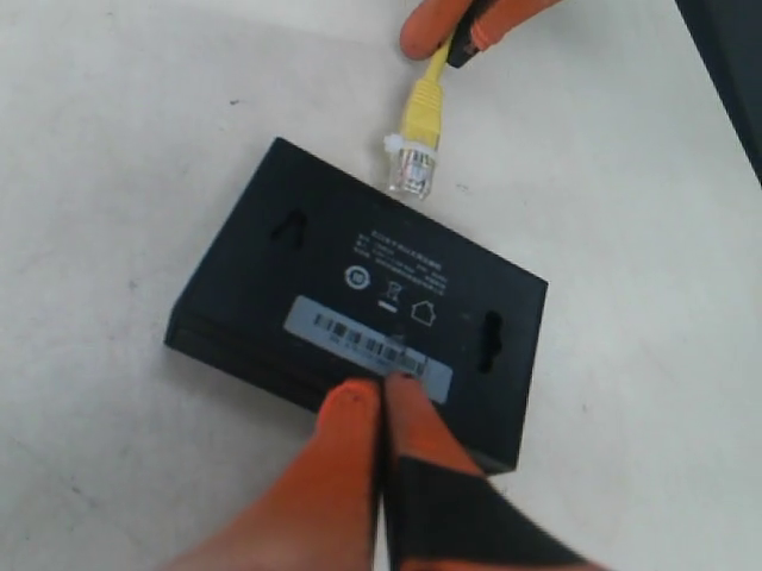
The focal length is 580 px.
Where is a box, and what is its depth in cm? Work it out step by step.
Location: (358, 263)
Edge pixels: (215, 238), (530, 381)
Apparent span = √((530 - 215)² + (381 - 238)²) = 346 px
True span ≈ 7.9 cm
Depth = focal length × true span / apparent span = 580 × 7.9 / 346 = 13.2 cm
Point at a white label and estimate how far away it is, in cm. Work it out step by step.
Location: (370, 345)
Edge pixels: (290, 311), (449, 387)
Apparent span = √((449 - 290)² + (387 - 311)²) = 176 px
True span ≈ 3.9 cm
Depth = focal length × true span / apparent span = 580 × 3.9 / 176 = 12.9 cm
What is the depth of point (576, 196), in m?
0.209
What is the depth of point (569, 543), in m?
0.151
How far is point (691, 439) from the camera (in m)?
0.181
